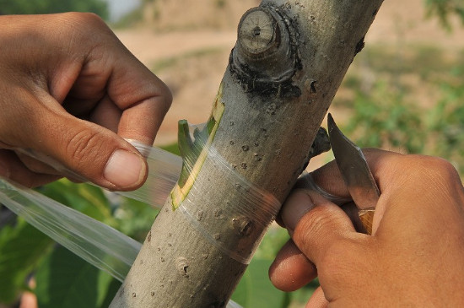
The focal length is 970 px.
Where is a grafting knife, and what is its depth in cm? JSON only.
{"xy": [354, 174], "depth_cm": 48.7}
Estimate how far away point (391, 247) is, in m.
0.427
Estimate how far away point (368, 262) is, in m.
0.428
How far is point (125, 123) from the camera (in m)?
0.619
